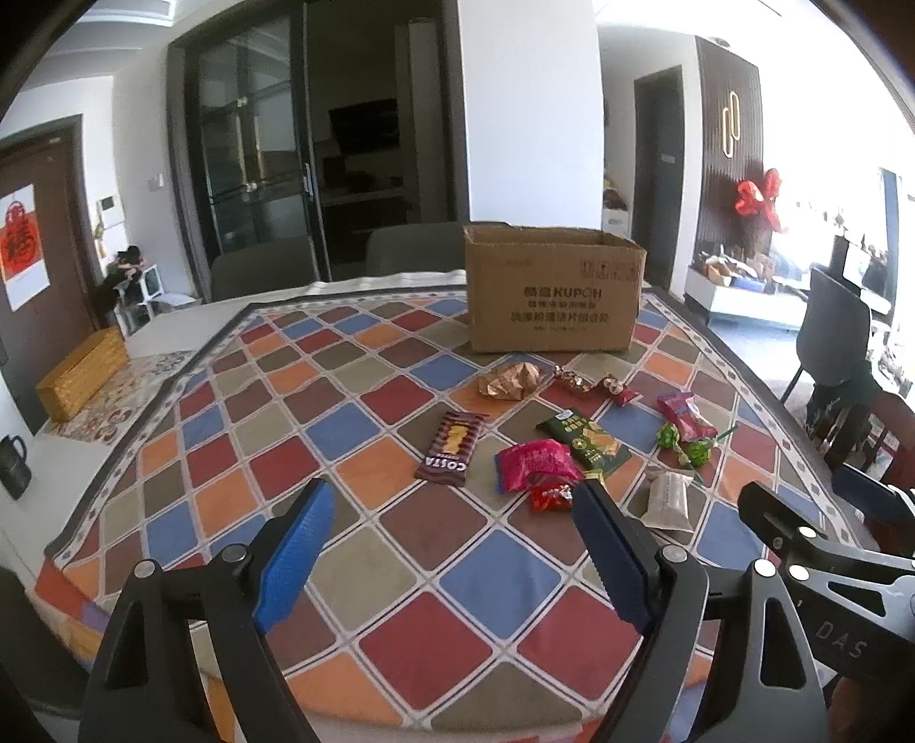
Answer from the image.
Q1. How wide is the brown wafer bar near (x=446, y=463), for grasping purposes?
A1. 0.039 metres

Q2. Please compute the straight-line distance between the small red sachet near (x=519, y=463) and the brown wafer bar near (x=446, y=463).
A2. 0.068 metres

